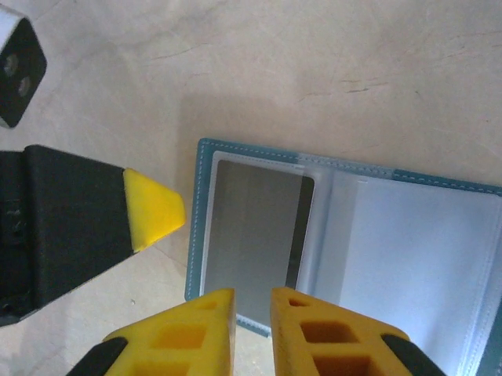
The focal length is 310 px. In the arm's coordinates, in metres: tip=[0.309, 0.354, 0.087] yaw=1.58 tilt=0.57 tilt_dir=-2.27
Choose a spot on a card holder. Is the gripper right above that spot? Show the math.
Card holder: pixel (396, 246)
Where the gripper would land: (308, 249)
Gap right in the picture ≈ 0.039 m
Gap up in the picture ≈ 0.006 m
Picture right, in the arm's axes = (cos(yaw), sin(yaw)) = (cos(1.58), sin(1.58)) = (-0.009, 1.000)
Picture up, in the arm's axes = (-sin(yaw), cos(yaw)) = (-1.000, -0.009)
Move = gap right × picture right + gap up × picture up = 0.039 × (-0.009, 1.000) + 0.006 × (-1.000, -0.009) = (-0.006, 0.039) m
Goal = tip + move = (0.309, 0.354) + (-0.006, 0.039) = (0.303, 0.393) m
Length of the move = √((-0.006)² + 0.039²) = 0.039 m
Lined up (within 0.02 m)? 0.039 ≥ 0.02, so no
